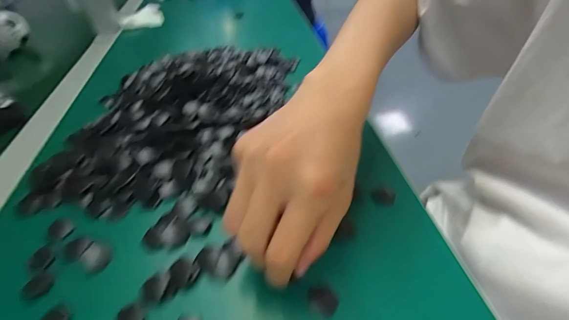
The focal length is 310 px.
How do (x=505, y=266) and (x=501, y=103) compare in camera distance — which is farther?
(x=501, y=103)

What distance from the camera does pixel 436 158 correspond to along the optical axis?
1.584ft

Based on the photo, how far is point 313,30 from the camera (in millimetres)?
1347

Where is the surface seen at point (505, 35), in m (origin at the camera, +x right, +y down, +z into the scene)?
(0.209, -0.117, 0.296)

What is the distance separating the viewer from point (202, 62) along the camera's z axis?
0.43 metres

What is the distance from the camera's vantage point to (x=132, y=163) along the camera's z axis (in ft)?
0.93

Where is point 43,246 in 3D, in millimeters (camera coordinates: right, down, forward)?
(-181, 65, 236)

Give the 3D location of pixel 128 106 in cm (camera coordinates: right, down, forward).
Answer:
(-18.2, -6.3, 36.6)

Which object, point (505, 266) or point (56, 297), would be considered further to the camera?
point (505, 266)

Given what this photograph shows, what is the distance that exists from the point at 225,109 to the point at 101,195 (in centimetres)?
14.1

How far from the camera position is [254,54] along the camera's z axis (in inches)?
17.90

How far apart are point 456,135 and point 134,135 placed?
44.1 centimetres

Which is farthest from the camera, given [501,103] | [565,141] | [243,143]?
[501,103]

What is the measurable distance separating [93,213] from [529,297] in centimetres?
32.4

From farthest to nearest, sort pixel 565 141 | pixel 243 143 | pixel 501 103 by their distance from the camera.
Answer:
1. pixel 501 103
2. pixel 565 141
3. pixel 243 143

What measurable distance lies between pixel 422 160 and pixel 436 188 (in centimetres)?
5.6

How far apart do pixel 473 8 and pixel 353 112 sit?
0.584ft

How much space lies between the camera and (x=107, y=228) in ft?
0.81

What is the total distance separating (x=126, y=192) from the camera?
26.8 cm

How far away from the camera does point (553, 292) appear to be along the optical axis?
188 millimetres

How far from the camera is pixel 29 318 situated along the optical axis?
0.20 metres

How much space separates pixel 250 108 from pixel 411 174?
29.1 cm
